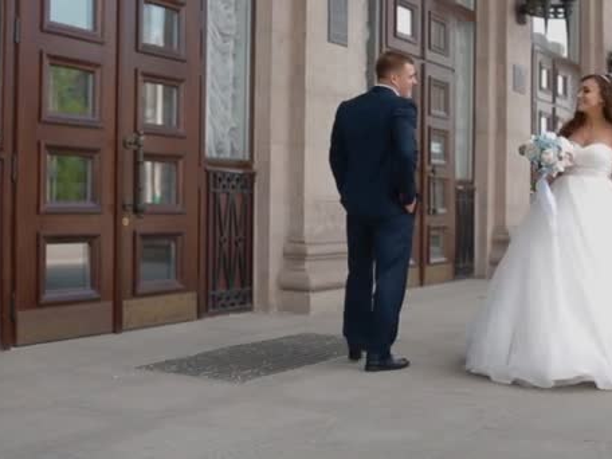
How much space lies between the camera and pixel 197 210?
7.67 metres

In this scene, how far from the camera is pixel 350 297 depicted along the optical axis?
19.2ft

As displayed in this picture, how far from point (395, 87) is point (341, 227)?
3124 millimetres

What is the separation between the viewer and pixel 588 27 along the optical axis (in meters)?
15.5

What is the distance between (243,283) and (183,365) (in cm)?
240

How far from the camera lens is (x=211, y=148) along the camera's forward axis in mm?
7955

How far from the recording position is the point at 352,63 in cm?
886

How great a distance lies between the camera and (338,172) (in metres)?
5.88

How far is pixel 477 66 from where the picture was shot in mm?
12063

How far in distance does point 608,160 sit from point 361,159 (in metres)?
1.50

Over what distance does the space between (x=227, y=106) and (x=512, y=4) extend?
563cm

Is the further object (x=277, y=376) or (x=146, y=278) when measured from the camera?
(x=146, y=278)

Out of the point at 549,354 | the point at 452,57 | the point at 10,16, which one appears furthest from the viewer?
the point at 452,57

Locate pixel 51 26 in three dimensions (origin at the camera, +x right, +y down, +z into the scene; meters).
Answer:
(-1.68, -1.34, 6.43)

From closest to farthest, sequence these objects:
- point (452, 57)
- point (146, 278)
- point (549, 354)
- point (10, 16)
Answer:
point (549, 354) → point (10, 16) → point (146, 278) → point (452, 57)

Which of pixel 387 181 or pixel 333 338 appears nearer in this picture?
pixel 387 181

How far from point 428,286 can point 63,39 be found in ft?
18.4

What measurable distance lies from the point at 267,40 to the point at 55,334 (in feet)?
10.3

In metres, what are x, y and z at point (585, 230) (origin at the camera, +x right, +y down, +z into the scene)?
(1.61, 0.00, 5.51)

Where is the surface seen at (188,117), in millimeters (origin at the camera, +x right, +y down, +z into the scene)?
(-913, -872, 7549)

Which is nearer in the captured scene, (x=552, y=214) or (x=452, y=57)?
(x=552, y=214)

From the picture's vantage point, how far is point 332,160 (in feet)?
19.3

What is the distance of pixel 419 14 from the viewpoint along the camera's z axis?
10.7 metres
